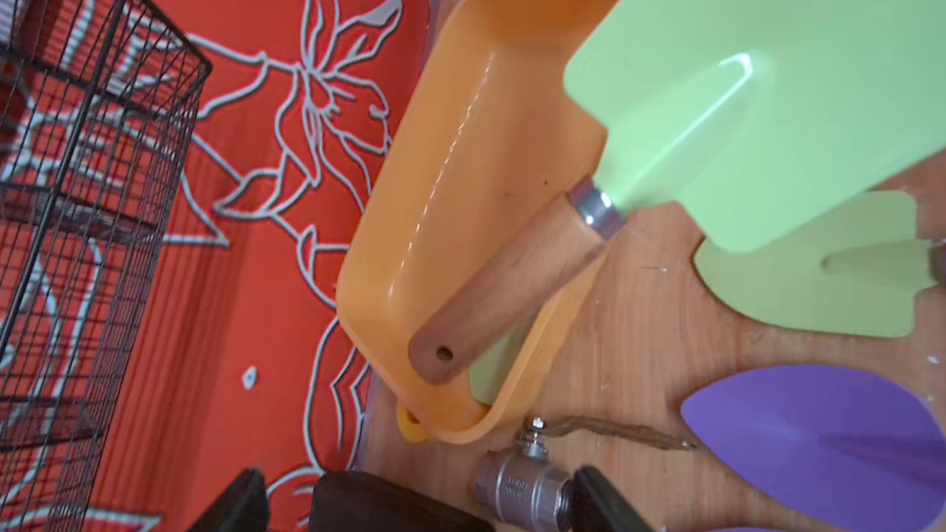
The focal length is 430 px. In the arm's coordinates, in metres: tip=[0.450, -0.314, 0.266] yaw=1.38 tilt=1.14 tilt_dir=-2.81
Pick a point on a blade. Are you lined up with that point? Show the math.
Blade: pixel (825, 435)
Where the gripper would land if lowered vertically: (730, 470)
Error right in the image ≈ 0.047 m
Error up in the image ≈ 0.015 m
Image right, in the arm's axes = (cos(yaw), sin(yaw)) = (cos(1.38), sin(1.38)) = (0.190, 0.982)
Image up, in the arm's axes = (-sin(yaw), cos(yaw)) = (-0.982, 0.190)
Move = error right × image right + error up × image up = 0.047 × (0.190, 0.982) + 0.015 × (-0.982, 0.190) = (-0.006, 0.049) m
New position = tip + move = (0.450, -0.314) + (-0.006, 0.049) = (0.444, -0.265) m
Distance to move = √((-0.006)² + 0.049²) = 0.049 m
Lined up (within 0.02 m)? 0.049 ≥ 0.02, so no
